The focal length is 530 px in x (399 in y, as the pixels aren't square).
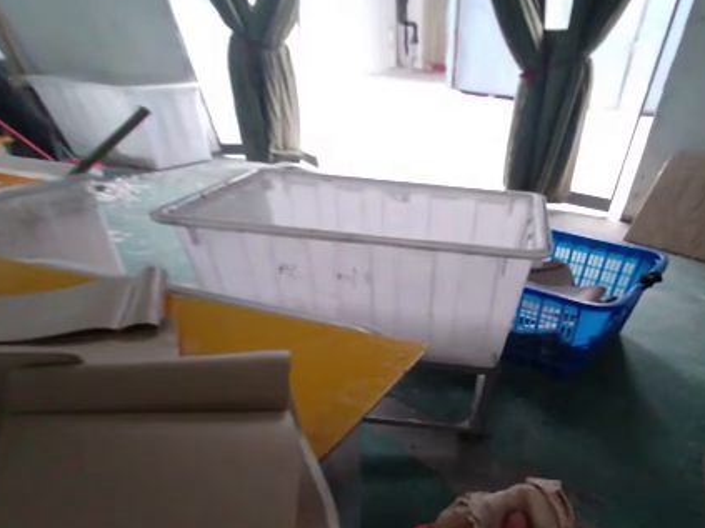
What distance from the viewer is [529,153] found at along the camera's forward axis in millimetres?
3554

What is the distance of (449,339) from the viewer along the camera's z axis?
1076 millimetres

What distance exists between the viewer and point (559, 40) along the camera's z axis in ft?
10.401

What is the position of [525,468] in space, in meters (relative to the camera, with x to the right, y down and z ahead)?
(0.416, 0.669, 1.173)

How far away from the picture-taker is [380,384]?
24.61 inches

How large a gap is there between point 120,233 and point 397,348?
272.5 cm

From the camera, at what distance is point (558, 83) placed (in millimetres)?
3293

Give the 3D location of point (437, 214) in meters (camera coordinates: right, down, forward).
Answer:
(0.218, -0.165, 1.421)

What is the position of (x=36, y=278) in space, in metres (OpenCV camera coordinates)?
(-0.463, 0.045, 0.941)

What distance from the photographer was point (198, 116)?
5078mm

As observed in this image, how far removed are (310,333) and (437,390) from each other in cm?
86.8

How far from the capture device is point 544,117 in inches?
133.73

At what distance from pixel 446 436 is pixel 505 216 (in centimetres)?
78.5

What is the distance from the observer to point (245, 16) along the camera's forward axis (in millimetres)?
4131

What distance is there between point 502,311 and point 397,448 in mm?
597

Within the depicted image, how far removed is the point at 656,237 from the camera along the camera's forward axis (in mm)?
3011
